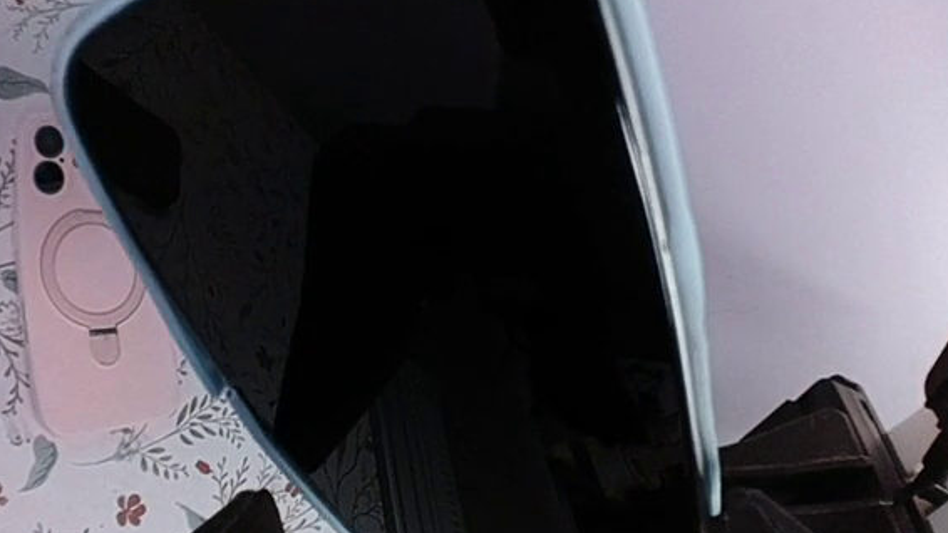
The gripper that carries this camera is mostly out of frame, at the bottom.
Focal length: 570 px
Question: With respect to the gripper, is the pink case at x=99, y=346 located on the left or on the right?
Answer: It's left for the pink case at x=99, y=346.

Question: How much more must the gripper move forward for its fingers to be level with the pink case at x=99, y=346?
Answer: About 109 mm along the axis.

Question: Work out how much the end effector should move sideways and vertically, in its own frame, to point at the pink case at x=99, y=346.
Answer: Shift 183 mm to the left and 49 mm down.

